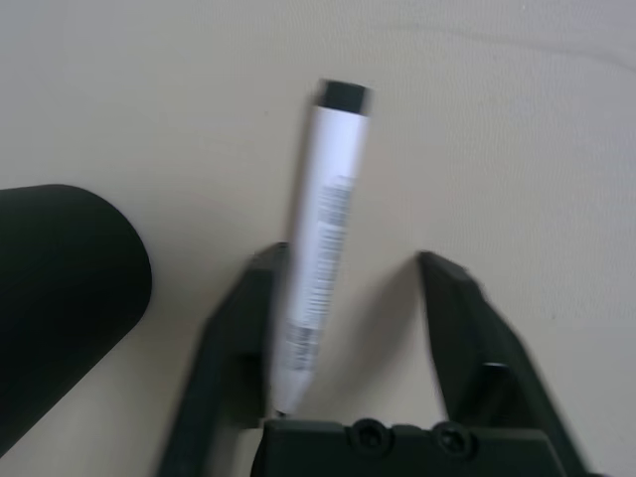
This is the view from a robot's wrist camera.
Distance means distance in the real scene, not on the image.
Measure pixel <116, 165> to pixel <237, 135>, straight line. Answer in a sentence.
Pixel <116, 165> and pixel <237, 135> sit about 4.5 cm from each other.

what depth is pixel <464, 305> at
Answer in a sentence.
The range from the camera to pixel <464, 305> is 9.2 cm.

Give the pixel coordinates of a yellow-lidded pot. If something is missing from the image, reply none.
none

